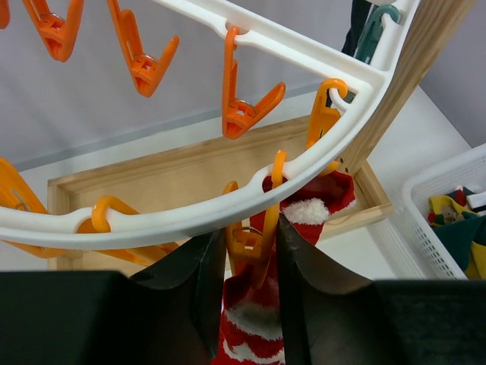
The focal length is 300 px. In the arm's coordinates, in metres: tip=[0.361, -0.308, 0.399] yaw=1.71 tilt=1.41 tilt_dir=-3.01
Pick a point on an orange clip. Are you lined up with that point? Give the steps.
Orange clip: at (250, 240)
Where the gripper would land, going straight down: (248, 221)
Error right in the picture: about 0.001 m
Error up in the picture: about -0.013 m
Picture right, in the arm's axes = (cos(yaw), sin(yaw)) = (cos(1.71), sin(1.71)) = (-0.139, 0.990)
Picture up, in the arm's axes = (-sin(yaw), cos(yaw)) = (-0.990, -0.139)
Move = error right * picture right + error up * picture up = 0.001 * (-0.139, 0.990) + (-0.013) * (-0.990, -0.139) = (0.013, 0.003) m
Target = tip + move = (0.361, -0.308) + (0.013, 0.003) = (0.374, -0.305) m
Distance to move = sqrt(0.013^2 + 0.003^2) = 0.013 m
Lined up (within 0.02 m)? 0.013 < 0.02, so yes
